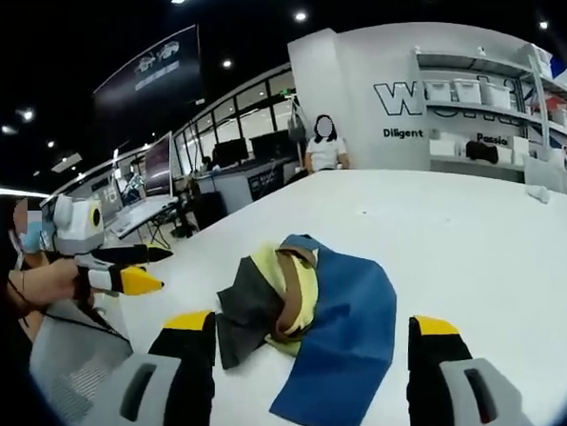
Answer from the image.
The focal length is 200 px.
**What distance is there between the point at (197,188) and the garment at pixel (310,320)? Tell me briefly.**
Around 307.2cm.

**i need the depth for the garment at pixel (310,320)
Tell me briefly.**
Its depth is about 20.1cm.

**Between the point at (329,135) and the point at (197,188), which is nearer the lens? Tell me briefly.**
I'd say the point at (329,135).

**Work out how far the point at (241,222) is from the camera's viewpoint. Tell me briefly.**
I'd estimate 64.8cm.

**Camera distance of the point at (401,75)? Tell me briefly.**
I'd say 174.1cm.

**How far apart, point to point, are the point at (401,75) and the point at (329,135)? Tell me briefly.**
Around 129.6cm.

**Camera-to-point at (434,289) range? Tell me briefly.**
That's 21.6cm.

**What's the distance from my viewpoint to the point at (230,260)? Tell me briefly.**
Its depth is about 43.2cm.

